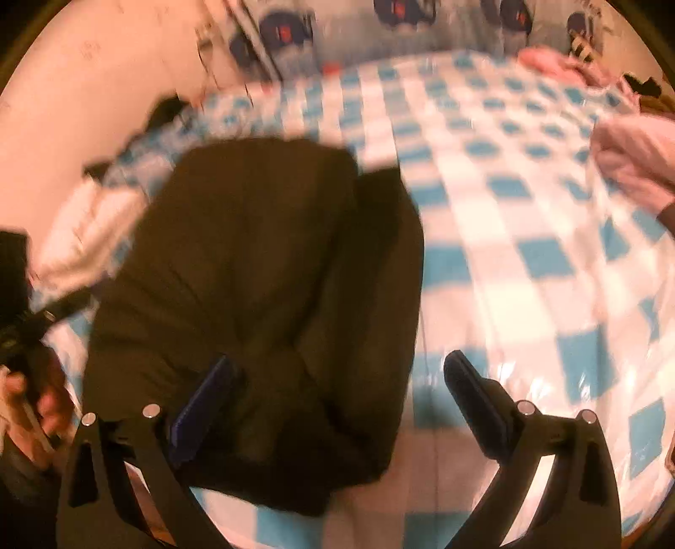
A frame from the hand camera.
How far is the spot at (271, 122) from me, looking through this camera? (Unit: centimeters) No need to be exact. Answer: Approx. 66 centimeters.
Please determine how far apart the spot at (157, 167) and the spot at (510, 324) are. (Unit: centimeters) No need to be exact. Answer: Approx. 87 centimeters.
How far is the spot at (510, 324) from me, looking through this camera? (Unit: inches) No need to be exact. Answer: Approx. 7 inches.
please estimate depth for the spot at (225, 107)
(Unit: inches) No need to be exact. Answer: Approx. 27 inches.
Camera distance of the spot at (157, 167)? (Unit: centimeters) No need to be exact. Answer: Approx. 58 centimeters.
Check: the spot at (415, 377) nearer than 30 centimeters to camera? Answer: Yes.
